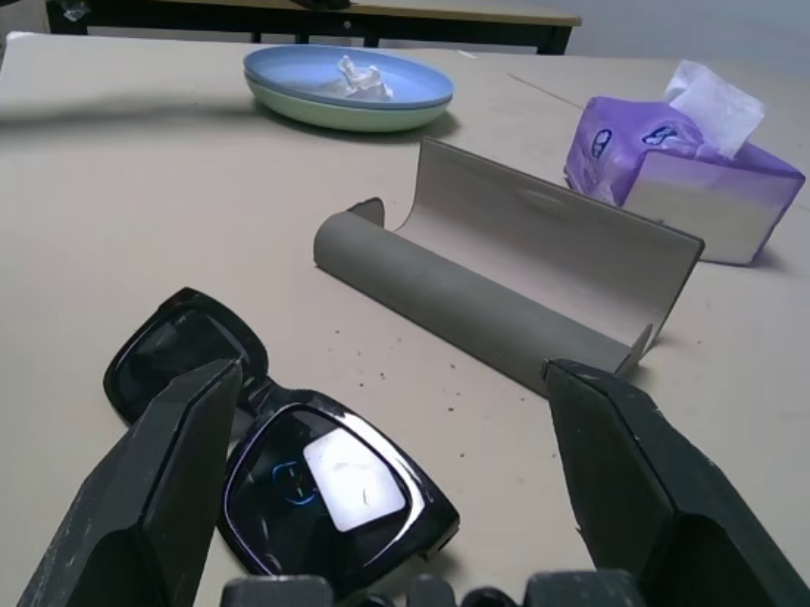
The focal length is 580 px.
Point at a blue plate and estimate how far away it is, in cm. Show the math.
Pixel: (291, 71)
Opposite edges: (244, 62), (452, 92)
Size in pixels = sqrt((452 - 244)**2 + (92 - 62)**2) = 210 px
True size ~ 18.6 cm
Depth = focal length * true size / size in pixels = 580 * 18.6 / 210 = 51.4 cm
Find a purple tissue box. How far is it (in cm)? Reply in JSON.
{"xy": [641, 159], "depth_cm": 33.1}
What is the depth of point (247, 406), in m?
0.192
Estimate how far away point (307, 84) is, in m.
0.541
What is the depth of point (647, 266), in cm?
26.9
